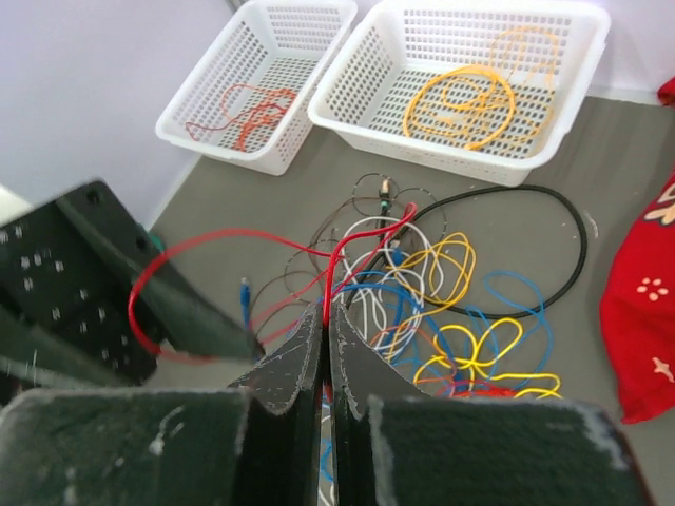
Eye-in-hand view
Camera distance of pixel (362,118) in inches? Roughly 27.3 inches.
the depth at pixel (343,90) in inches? 25.6 inches, roughly.
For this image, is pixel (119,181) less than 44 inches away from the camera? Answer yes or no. yes
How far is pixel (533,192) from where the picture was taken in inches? That's 21.8 inches.
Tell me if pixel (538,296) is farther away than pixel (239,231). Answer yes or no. no
